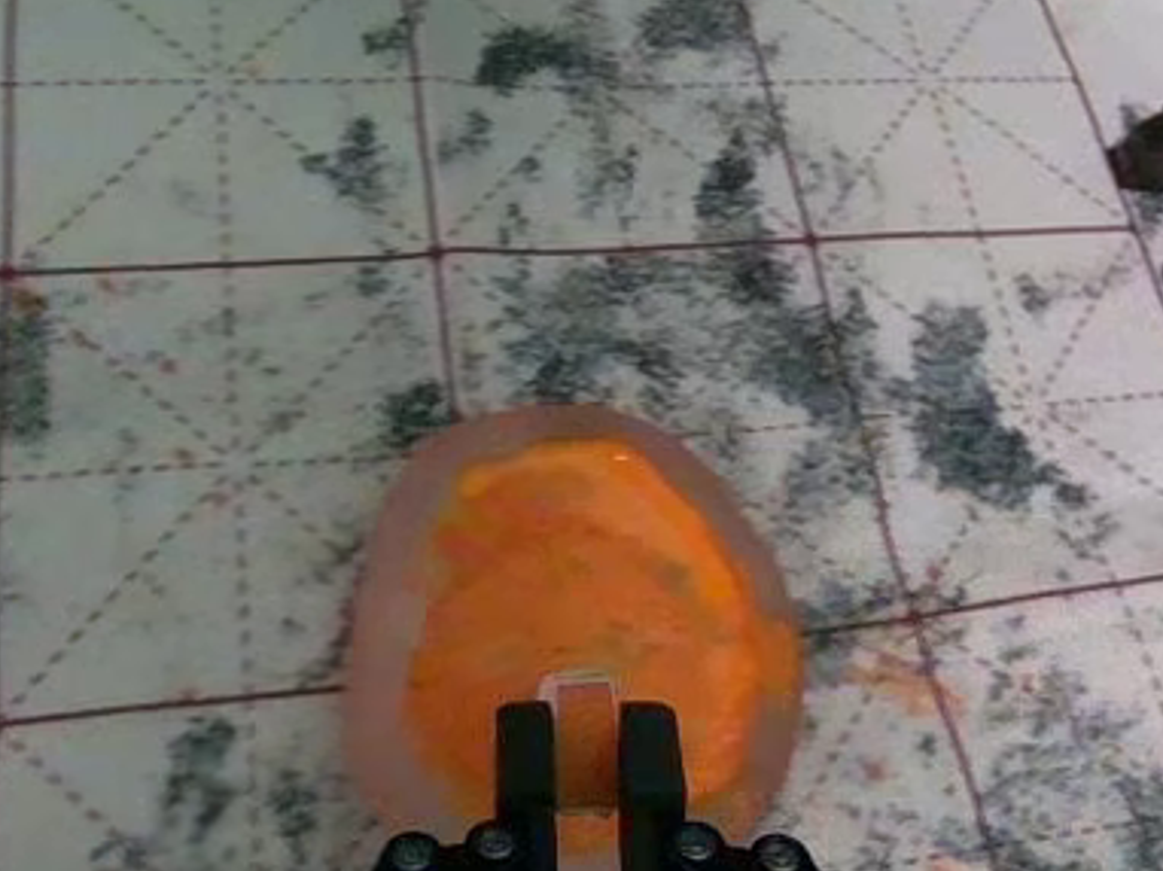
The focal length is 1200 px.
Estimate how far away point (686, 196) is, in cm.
31.1
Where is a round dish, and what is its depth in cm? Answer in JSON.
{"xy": [385, 659], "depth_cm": 23.6}
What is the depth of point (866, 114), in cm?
33.2
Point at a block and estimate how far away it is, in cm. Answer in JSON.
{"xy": [583, 747], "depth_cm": 15.2}
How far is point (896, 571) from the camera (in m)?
0.276
